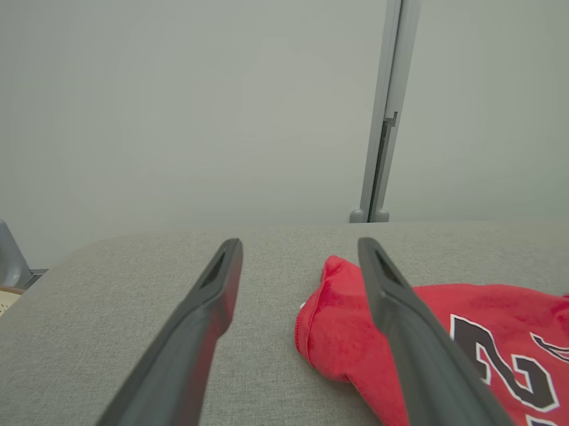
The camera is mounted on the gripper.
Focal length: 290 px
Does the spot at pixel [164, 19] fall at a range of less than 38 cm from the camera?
No

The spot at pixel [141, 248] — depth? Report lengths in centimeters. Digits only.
42.6

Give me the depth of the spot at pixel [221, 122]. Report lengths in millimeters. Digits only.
700

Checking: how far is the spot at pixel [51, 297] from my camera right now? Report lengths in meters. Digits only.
0.341

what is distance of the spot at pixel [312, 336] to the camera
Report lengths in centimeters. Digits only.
23.0

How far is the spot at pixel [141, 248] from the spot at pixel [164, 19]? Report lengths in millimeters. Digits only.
480

